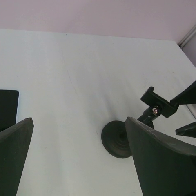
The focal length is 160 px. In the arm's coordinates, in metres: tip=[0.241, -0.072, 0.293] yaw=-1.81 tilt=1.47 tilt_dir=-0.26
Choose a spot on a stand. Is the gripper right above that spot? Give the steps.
Stand: at (118, 138)
Spot straight below the gripper: (52, 171)
Offset right in the picture ≈ 0.178 m
Offset up in the picture ≈ 0.091 m
Picture right, in the arm's axes = (cos(yaw), sin(yaw)) = (cos(-1.81), sin(-1.81)) = (-0.237, -0.972)
Picture up, in the arm's axes = (-sin(yaw), cos(yaw)) = (0.972, -0.237)
Move = offset right * picture right + offset up * picture up = 0.178 * (-0.237, -0.972) + 0.091 * (0.972, -0.237) = (0.046, -0.195) m
Target = tip + move = (0.241, -0.072) + (0.046, -0.195) = (0.287, -0.267) m
Length of the move = sqrt(0.046^2 + (-0.195)^2) = 0.200 m
Lined up (within 0.02 m)? 0.200 >= 0.02, so no
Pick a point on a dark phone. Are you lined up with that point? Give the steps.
Dark phone: at (1, 112)
Spot straight below the gripper: (52, 171)
Offset right in the picture ≈ -0.149 m
Offset up in the picture ≈ 0.138 m
Picture right, in the arm's axes = (cos(yaw), sin(yaw)) = (cos(-1.81), sin(-1.81)) = (-0.237, -0.972)
Picture up, in the arm's axes = (-sin(yaw), cos(yaw)) = (0.972, -0.237)
Move = offset right * picture right + offset up * picture up = -0.149 * (-0.237, -0.972) + 0.138 * (0.972, -0.237) = (0.169, 0.112) m
Target = tip + move = (0.241, -0.072) + (0.169, 0.112) = (0.410, 0.040) m
Length of the move = sqrt(0.169^2 + 0.112^2) = 0.203 m
Lined up (within 0.02 m)? 0.203 >= 0.02, so no
